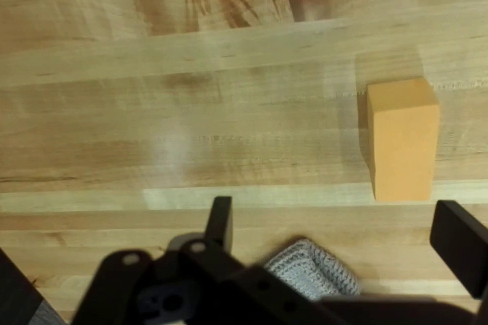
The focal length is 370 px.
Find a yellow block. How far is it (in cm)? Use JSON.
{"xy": [402, 100], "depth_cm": 21.7}
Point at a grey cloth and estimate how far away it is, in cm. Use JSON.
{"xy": [313, 272], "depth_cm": 31.9}
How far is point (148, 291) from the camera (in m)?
0.103
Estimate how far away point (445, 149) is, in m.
0.269
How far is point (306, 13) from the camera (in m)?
0.218
